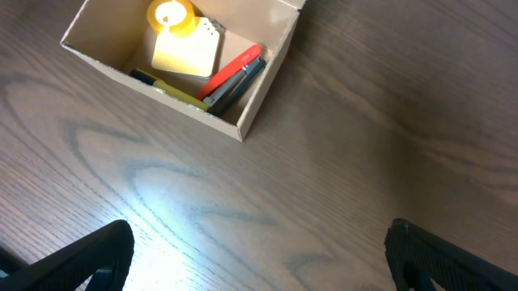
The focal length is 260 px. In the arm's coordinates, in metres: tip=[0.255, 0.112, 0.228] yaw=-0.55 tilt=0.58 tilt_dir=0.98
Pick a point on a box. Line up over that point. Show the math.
Box: pixel (107, 35)
Spot straight below the gripper: (251, 201)
Gap right in the picture ≈ -0.165 m
Gap up in the picture ≈ 0.184 m
Picture right, in the arm's axes = (cos(yaw), sin(yaw)) = (cos(-0.55), sin(-0.55)) = (0.853, -0.523)
Picture up, in the arm's axes = (-sin(yaw), cos(yaw)) = (0.523, 0.853)
Move = gap right · picture right + gap up · picture up = -0.165 · (0.853, -0.523) + 0.184 · (0.523, 0.853) = (-0.045, 0.243) m
Goal = tip + move = (0.255, 0.112) + (-0.045, 0.243) = (0.210, 0.355) m
Length of the move = √((-0.045)² + 0.243²) = 0.247 m
Already lined up (within 0.02 m)? 0.247 ≥ 0.02, so no
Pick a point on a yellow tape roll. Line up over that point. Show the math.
Yellow tape roll: pixel (171, 18)
Spot straight below the gripper: (251, 201)
Gap right in the picture ≈ -0.105 m
Gap up in the picture ≈ 0.227 m
Picture right, in the arm's axes = (cos(yaw), sin(yaw)) = (cos(-0.55), sin(-0.55)) = (0.853, -0.523)
Picture up, in the arm's axes = (-sin(yaw), cos(yaw)) = (0.523, 0.853)
Move = gap right · picture right + gap up · picture up = -0.105 · (0.853, -0.523) + 0.227 · (0.523, 0.853) = (0.029, 0.249) m
Goal = tip + move = (0.255, 0.112) + (0.029, 0.249) = (0.284, 0.361) m
Length of the move = √(0.029² + 0.249²) = 0.251 m
Already lined up (within 0.02 m)? 0.251 ≥ 0.02, so no
